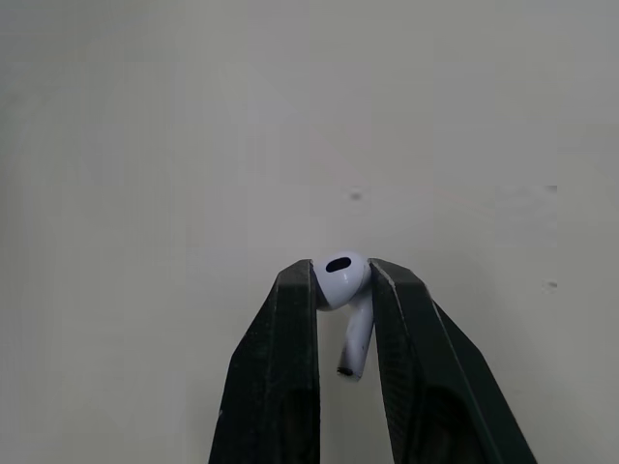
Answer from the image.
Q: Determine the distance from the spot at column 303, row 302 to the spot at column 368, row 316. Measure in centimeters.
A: Approximately 2.5 centimeters.
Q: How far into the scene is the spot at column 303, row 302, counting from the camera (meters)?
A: Approximately 0.074 meters.
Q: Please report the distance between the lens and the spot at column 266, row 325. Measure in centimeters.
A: Approximately 7.1 centimeters.
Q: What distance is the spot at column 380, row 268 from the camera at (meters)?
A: Approximately 0.088 meters.
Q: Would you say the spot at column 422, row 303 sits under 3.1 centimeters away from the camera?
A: No.
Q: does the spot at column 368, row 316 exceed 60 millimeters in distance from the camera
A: Yes.
